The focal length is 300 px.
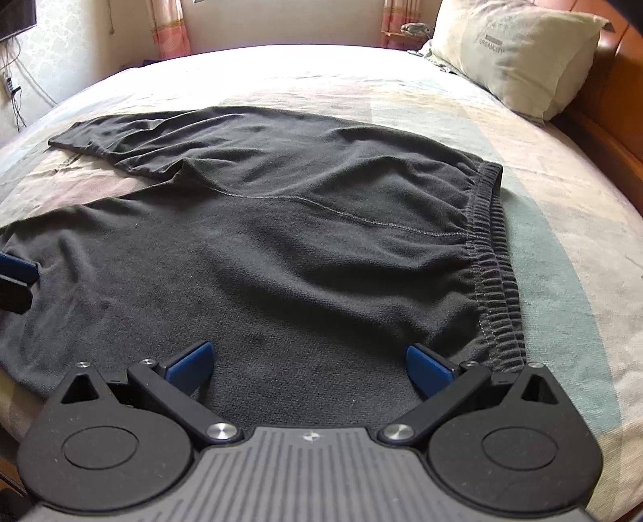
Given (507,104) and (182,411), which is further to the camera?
(507,104)

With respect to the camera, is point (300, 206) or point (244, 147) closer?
point (300, 206)

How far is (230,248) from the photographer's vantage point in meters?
0.190

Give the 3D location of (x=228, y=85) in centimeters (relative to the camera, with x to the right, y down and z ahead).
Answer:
(-16.5, -38.4, 49.8)

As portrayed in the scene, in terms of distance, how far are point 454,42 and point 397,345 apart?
929 millimetres

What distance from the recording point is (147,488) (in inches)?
1.38

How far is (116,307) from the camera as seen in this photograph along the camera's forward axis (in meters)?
0.163

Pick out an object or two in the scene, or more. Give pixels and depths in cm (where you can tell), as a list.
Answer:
- pale patterned cover (563, 224): 21.2 cm
- pillow (518, 52)

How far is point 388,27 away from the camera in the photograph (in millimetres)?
1564

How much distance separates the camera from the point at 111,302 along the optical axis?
165 mm

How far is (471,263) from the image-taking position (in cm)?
16.7

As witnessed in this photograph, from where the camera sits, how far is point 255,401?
0.129 metres

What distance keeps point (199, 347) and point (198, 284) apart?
0.057 m

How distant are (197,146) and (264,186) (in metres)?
0.132

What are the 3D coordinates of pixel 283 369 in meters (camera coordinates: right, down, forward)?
(-0.013, 0.045, 0.141)

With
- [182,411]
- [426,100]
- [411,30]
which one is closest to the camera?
[182,411]

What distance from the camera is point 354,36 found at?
68.12 inches

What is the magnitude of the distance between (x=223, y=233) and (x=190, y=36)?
2722 mm
